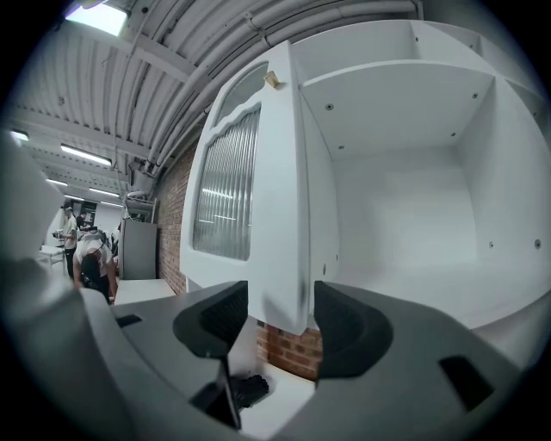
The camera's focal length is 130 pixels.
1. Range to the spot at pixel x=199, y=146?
~29.0 centimetres
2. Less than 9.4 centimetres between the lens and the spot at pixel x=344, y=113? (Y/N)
N
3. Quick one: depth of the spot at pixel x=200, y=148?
~28.1 centimetres
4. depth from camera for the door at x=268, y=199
~11.9 centimetres
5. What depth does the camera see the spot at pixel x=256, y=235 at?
~12.2 centimetres
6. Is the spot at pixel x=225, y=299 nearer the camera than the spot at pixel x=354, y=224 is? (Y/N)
Y
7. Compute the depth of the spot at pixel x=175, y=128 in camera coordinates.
~109.9 centimetres
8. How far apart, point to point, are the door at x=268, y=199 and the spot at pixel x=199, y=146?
~31.3 centimetres
